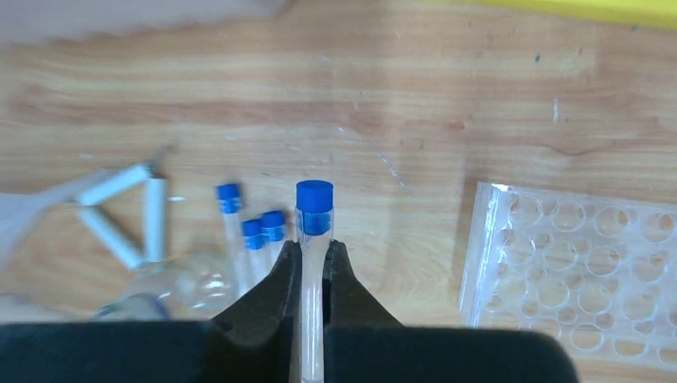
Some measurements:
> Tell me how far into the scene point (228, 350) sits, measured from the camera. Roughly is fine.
Depth: 0.04 metres.
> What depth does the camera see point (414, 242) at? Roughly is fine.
That's 0.23 metres.
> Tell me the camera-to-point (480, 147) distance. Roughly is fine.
It's about 0.22 metres away.
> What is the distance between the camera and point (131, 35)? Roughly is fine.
Its depth is about 0.25 metres.
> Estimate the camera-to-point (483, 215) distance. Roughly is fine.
The depth is 0.22 metres.
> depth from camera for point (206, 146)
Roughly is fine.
Roughly 0.25 metres from the viewpoint.
